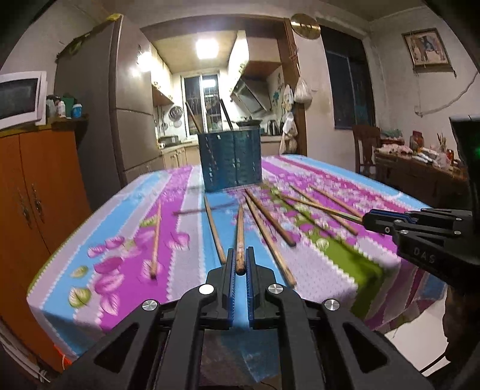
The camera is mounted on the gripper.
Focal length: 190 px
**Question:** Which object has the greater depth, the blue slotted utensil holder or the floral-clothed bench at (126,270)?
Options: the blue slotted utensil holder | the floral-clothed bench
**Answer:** the blue slotted utensil holder

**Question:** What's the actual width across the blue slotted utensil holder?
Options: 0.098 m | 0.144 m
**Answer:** 0.144 m

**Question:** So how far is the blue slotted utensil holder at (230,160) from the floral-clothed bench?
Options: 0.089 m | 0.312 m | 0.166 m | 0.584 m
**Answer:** 0.312 m

